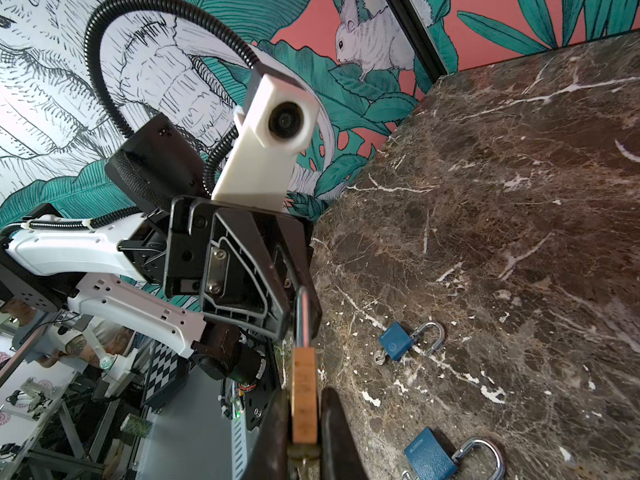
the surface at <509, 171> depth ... 40.6 cm
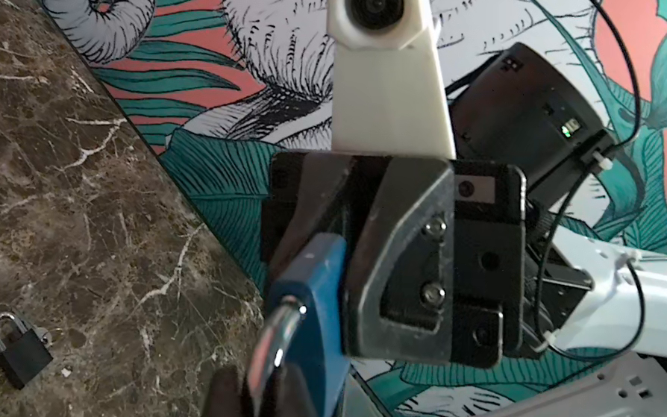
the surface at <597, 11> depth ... 64.7 cm
